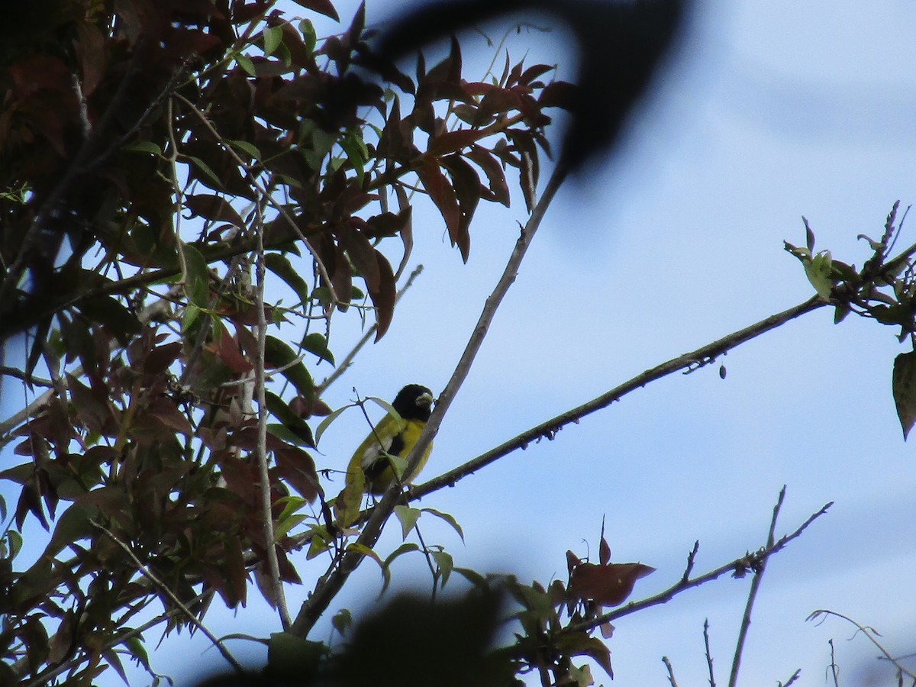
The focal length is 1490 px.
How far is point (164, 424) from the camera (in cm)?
122.0
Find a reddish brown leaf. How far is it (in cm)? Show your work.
Position in the image: (443, 201)
Edges: (424, 156), (466, 261)
Span in the image = √((466 - 424)² + (261 - 156)²) = 113 px
Actual span ≈ 8.9 cm
Depth = focal length × actual span / span in the image = 1490 × 8.9 / 113 = 117.4 cm
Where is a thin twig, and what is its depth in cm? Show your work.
Position in the image: (431, 426)
Edges: (303, 635), (563, 169)
Span in the image = √((563 - 303)² + (635 - 169)²) = 534 px
Actual span ≈ 35.0 cm
Depth = focal length × actual span / span in the image = 1490 × 35.0 / 534 = 97.7 cm
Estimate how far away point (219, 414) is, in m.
1.296
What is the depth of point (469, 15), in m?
0.815
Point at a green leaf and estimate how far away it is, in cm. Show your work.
Position in the image: (196, 276)
Edges: (188, 243), (202, 308)
Span in the image = √((202 - 188)² + (308 - 243)²) = 66 px
Actual span ≈ 5.2 cm
Depth = focal length × actual span / span in the image = 1490 × 5.2 / 66 = 117.4 cm
